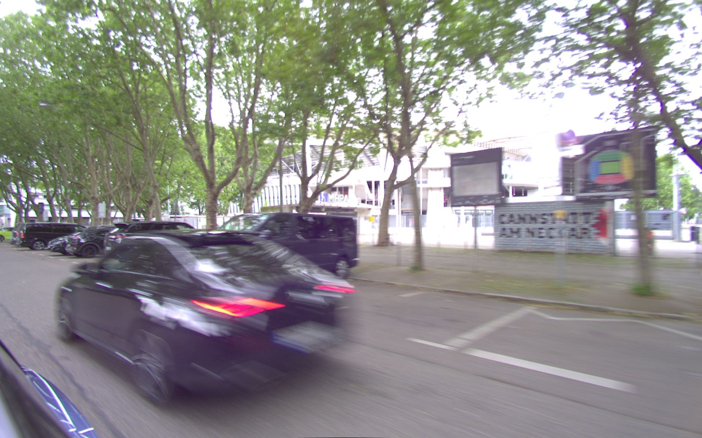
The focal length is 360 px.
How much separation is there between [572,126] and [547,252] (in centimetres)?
964

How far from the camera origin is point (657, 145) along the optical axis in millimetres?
14181

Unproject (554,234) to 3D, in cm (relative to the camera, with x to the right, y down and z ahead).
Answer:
(973, 75, 1701)

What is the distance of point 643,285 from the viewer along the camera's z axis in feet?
29.7

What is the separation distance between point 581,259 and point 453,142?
15957mm

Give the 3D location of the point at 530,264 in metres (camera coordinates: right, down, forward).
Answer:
(6.73, 1.67, 13.26)

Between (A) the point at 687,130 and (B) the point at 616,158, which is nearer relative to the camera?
(B) the point at 616,158

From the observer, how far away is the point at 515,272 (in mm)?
11335

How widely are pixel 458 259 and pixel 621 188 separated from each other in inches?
279

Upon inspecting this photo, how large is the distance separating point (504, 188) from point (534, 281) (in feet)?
30.9

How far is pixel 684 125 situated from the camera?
60.5 ft

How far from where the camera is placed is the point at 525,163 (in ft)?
30.8

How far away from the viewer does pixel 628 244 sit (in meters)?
23.3

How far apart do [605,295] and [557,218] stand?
399 inches

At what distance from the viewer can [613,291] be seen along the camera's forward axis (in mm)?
8155

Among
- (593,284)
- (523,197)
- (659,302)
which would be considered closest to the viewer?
(659,302)

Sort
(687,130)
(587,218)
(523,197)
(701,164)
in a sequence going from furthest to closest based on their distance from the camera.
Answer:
1. (687,130)
2. (523,197)
3. (587,218)
4. (701,164)

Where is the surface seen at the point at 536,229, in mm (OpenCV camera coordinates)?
(9178, 521, 17494)

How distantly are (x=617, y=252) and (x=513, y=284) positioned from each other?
1154 cm

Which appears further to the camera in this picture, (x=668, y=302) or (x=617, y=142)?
(x=617, y=142)

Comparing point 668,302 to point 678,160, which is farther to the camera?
point 678,160

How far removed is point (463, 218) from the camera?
3442 cm

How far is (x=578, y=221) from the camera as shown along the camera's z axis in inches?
643
